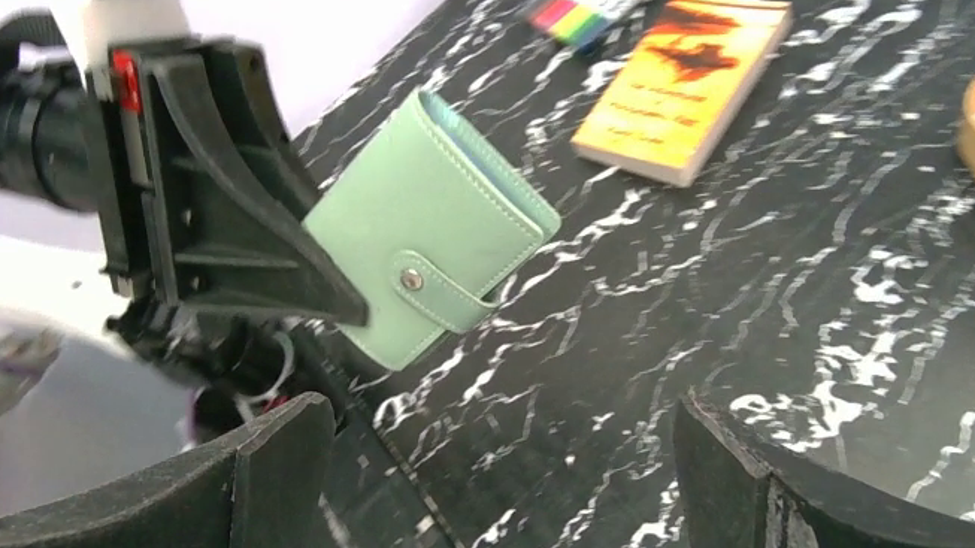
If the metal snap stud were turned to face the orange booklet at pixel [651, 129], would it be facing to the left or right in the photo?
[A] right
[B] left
A
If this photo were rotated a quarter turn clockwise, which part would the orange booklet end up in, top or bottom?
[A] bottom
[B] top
A
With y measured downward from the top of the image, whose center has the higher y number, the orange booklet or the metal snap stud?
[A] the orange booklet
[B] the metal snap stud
B
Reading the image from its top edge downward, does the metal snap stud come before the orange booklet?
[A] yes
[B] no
B
